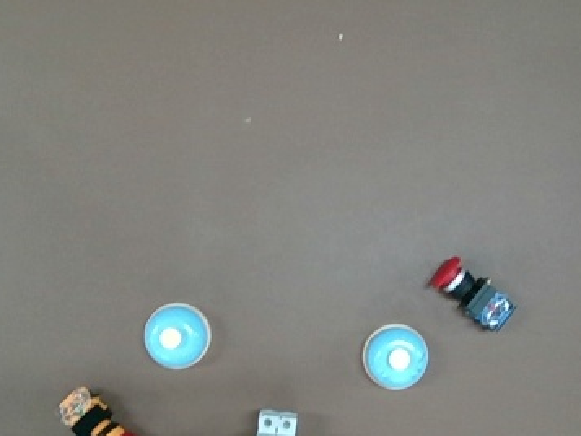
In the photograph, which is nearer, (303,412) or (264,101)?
(303,412)

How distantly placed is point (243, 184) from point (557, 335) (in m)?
0.352

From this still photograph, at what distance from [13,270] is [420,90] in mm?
447

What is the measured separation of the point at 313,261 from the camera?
2.071 feet

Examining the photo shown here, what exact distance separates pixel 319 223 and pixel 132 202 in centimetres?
18.9

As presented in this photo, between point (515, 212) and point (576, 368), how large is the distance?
0.557ft

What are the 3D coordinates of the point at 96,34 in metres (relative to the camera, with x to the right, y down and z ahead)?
(-0.195, -0.184, 0.666)

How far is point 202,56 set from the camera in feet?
2.165

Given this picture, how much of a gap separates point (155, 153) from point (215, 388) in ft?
0.795

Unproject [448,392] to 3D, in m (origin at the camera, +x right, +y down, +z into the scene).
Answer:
(0.158, 0.175, 0.610)

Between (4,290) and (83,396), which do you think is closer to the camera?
(83,396)

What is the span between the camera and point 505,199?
0.633 metres

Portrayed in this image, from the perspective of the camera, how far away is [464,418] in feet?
1.989

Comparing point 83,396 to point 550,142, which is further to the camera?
point 550,142

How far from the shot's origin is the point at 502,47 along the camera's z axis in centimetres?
65.3

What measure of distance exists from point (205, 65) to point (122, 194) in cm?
15.5

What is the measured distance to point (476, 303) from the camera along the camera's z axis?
593 mm

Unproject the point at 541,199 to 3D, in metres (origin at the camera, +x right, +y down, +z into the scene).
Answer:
(0.255, -0.019, 0.632)

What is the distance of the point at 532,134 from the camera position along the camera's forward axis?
640mm

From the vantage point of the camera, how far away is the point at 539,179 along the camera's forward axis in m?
0.634

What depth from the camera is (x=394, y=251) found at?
2.066 feet
